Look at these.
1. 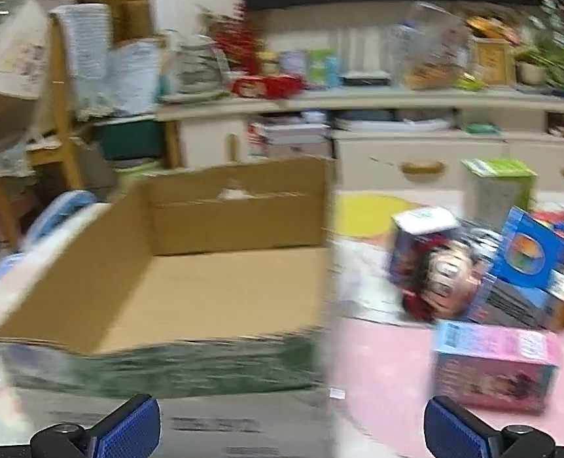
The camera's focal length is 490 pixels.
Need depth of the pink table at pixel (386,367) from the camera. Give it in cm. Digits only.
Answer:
31
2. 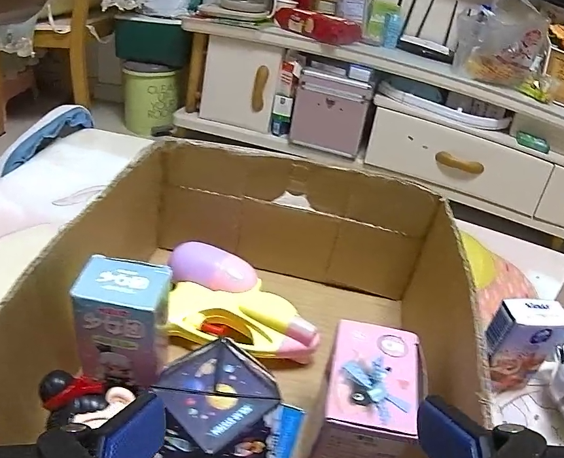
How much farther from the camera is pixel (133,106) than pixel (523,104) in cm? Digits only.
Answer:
41
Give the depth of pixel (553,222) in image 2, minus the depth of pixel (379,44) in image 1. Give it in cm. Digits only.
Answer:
-39
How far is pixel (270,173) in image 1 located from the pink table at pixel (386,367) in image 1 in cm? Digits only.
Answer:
23
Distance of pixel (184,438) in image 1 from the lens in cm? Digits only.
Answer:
24
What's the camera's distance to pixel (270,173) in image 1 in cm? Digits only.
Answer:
47
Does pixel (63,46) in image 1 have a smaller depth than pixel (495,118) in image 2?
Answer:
nope
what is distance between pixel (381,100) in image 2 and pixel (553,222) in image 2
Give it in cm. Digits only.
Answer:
58
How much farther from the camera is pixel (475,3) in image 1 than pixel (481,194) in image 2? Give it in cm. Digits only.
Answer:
19
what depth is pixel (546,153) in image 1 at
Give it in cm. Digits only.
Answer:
124
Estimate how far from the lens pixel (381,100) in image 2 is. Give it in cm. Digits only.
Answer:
130
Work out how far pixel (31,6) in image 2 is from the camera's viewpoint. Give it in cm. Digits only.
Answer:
128
